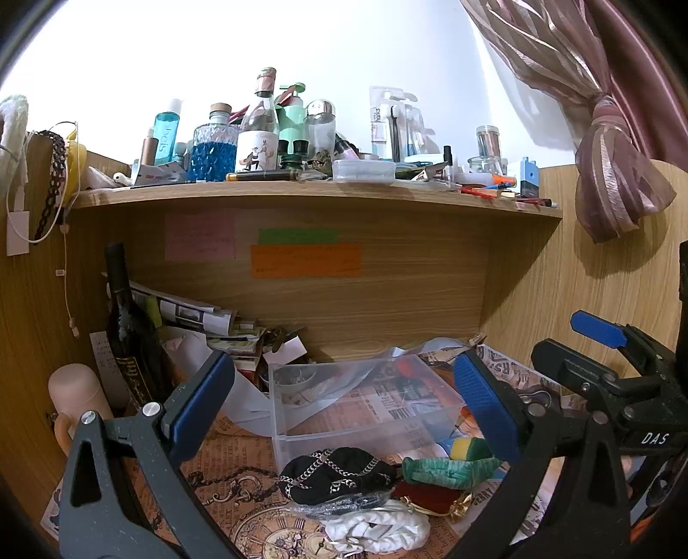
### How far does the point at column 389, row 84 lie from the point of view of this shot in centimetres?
About 46.4 centimeters.

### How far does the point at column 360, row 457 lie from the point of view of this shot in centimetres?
About 25.0 centimeters.

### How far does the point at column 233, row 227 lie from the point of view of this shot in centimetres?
About 44.7 centimeters.

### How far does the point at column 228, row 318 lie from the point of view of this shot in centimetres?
About 35.4 centimeters.

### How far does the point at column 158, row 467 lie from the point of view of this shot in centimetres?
About 4.0 centimeters.

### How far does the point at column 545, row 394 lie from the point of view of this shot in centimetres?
About 35.7 centimeters.

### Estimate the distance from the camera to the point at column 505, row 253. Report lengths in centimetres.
About 50.3 centimeters.

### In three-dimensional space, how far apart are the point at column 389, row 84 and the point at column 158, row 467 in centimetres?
About 65.3 centimeters.

